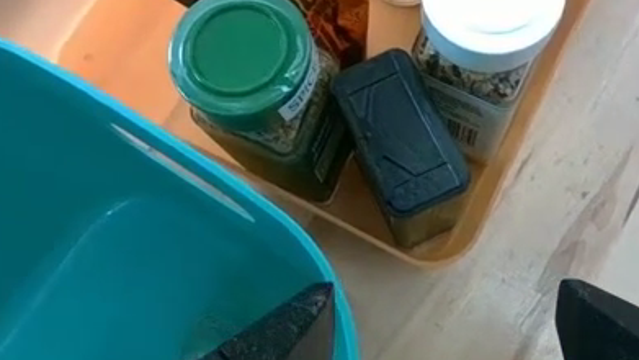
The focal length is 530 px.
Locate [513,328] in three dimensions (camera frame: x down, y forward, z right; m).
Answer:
(0.069, 0.233, 0.090)

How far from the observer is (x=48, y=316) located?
0.27m

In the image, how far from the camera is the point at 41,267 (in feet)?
0.90

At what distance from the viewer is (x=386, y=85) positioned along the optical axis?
185 millimetres

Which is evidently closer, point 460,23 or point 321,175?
point 460,23

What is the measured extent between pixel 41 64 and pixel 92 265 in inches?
5.43

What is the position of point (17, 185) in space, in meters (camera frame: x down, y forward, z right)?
(0.003, 0.242, -0.125)

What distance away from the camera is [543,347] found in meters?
0.23

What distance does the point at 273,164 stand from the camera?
198 mm

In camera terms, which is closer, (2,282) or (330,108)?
(330,108)

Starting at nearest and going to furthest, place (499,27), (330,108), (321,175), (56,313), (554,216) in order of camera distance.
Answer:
(499,27), (330,108), (321,175), (554,216), (56,313)

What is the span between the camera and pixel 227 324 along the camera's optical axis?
0.26 metres

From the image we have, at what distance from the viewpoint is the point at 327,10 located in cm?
22.2

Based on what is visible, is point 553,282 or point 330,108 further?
point 553,282

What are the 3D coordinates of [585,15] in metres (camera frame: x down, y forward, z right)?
(-0.087, 0.266, 0.141)

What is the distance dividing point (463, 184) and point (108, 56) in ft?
0.72

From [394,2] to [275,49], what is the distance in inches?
5.31

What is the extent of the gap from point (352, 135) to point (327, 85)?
2.0cm

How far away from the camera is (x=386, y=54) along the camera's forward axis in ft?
0.62

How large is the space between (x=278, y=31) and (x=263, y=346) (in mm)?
117

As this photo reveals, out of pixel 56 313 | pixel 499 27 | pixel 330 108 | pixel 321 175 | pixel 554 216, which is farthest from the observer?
pixel 56 313

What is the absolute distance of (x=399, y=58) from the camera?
187mm

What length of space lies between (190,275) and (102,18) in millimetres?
153
